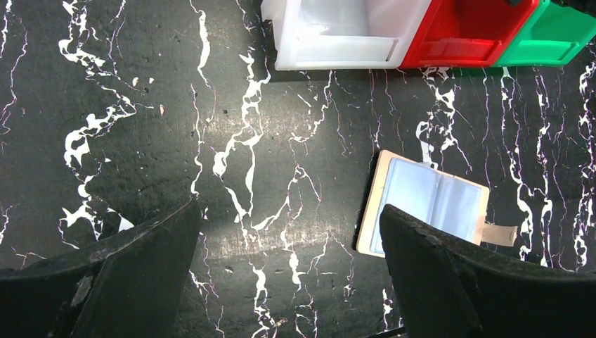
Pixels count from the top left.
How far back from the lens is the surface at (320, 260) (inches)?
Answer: ~11.4 inches.
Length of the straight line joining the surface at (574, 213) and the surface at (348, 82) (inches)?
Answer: ~14.9 inches.
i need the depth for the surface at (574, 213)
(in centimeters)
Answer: ~41.0 centimeters.
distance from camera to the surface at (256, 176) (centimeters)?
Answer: ~26.9 centimeters.
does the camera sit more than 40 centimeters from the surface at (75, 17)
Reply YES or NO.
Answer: NO.
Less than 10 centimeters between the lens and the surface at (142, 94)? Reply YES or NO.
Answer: NO.
